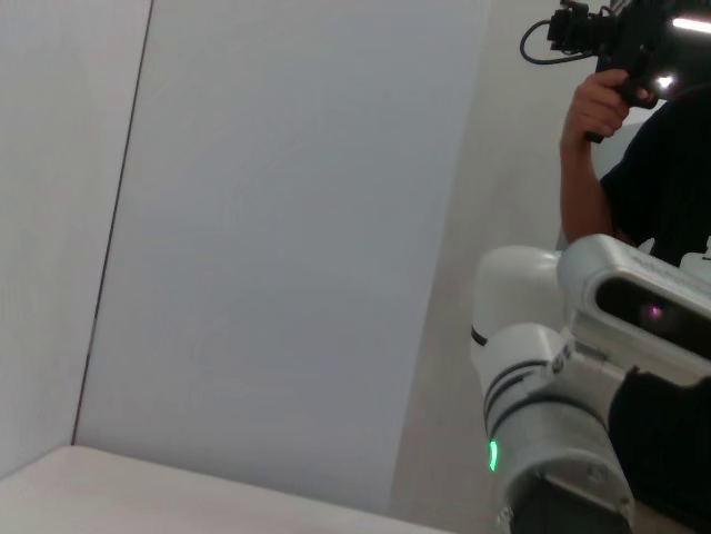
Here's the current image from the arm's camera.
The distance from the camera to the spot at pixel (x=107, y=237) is 79.7 cm.
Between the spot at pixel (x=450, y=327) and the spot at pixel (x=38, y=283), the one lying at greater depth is the spot at pixel (x=450, y=327).
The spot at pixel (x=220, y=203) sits 80.0 cm from the camera.
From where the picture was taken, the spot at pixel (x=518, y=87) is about 138.7 cm away.
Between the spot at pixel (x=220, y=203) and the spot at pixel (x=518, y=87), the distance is 82.3 cm.
